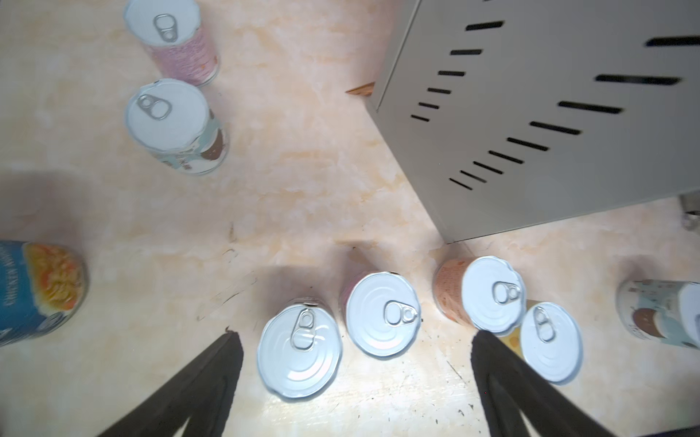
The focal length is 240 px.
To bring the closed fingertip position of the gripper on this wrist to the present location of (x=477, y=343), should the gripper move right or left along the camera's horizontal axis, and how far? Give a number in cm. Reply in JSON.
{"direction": "right", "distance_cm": 4.6}

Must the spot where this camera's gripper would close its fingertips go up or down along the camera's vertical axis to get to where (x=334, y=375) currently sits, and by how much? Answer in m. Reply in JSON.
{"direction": "down", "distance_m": 0.087}

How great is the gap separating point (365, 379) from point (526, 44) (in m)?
0.31

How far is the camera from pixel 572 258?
1.144ft

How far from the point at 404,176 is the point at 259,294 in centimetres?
22.7

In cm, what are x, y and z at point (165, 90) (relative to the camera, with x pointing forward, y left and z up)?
(24.6, 19.0, 11.0)

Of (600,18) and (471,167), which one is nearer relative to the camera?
(600,18)

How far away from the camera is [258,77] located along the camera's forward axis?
0.33m

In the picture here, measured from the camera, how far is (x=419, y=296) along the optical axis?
0.991 feet

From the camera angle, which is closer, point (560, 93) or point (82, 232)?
point (560, 93)

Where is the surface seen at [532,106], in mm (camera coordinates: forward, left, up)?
(156, -114, 61)

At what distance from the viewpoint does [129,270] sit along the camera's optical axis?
0.26m

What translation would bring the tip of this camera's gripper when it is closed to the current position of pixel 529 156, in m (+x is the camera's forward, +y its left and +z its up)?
(0.078, -0.124, 0.085)

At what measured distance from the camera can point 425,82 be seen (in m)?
0.23

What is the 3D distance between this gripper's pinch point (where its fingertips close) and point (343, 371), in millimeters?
213

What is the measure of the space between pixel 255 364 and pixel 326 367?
9.5 centimetres

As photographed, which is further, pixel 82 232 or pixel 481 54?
pixel 82 232

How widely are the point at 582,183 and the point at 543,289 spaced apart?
0.24 meters

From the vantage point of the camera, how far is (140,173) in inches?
11.10

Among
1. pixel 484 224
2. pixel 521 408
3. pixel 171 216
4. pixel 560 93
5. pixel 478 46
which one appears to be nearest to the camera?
pixel 521 408

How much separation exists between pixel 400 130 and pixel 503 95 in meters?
0.14

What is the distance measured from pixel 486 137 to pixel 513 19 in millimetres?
74

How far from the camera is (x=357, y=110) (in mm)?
345

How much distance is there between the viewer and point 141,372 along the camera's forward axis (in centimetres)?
24.2

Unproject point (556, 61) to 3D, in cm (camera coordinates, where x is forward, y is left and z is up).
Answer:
(13.5, -11.2, 7.6)

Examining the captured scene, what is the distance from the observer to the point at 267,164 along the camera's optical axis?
30.8 cm

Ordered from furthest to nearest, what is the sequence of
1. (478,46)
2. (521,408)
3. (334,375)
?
1. (334,375)
2. (478,46)
3. (521,408)
